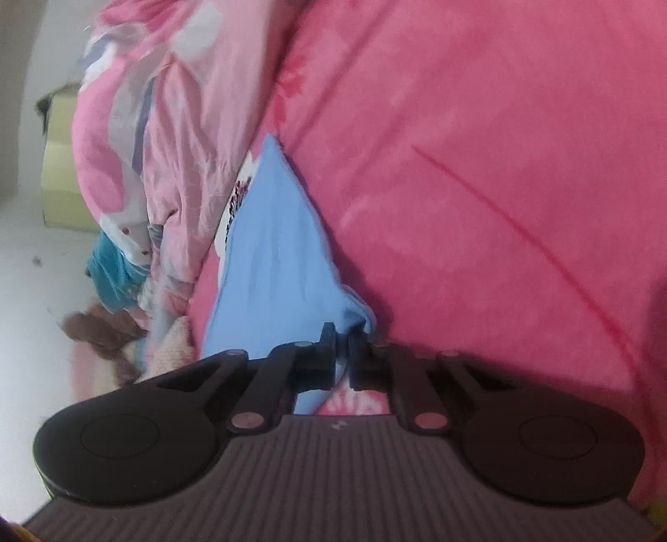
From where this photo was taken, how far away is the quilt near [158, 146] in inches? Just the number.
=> 20.3
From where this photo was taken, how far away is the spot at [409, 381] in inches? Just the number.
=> 2.9
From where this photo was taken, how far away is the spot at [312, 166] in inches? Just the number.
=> 9.8
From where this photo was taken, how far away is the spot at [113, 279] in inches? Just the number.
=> 32.2
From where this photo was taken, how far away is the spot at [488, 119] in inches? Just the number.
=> 4.4
